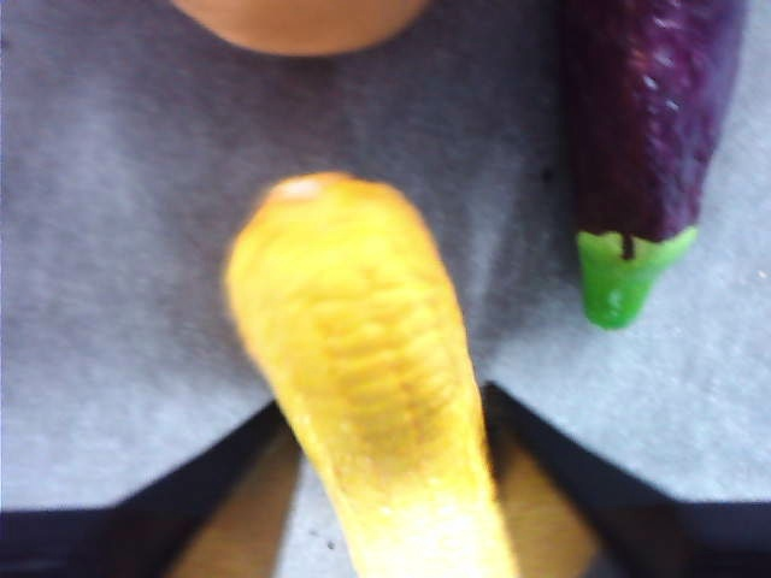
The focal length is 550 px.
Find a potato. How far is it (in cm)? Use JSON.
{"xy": [302, 24], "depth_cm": 8.6}
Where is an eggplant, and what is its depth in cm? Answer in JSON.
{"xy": [645, 134], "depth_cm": 11.1}
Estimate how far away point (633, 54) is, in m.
0.105
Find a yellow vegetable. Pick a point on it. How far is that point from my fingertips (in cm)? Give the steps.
Where the fingertips would meet: at (394, 400), depth ≈ 13.3 cm
Yellow vegetable: at (363, 375), depth ≈ 10.1 cm
Forward = object depth − fingertip depth = 10.1 − 13.3 = -3.2 cm
Right of the fingertips ≈ -0.6 cm
Down from the fingertips ≈ -1.1 cm
Distance = √(forward² + right² + down²) = √((-3.2)² + (-0.6)² + (-1.1)²) = 3.4 cm
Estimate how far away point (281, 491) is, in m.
0.114
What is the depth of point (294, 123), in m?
0.122
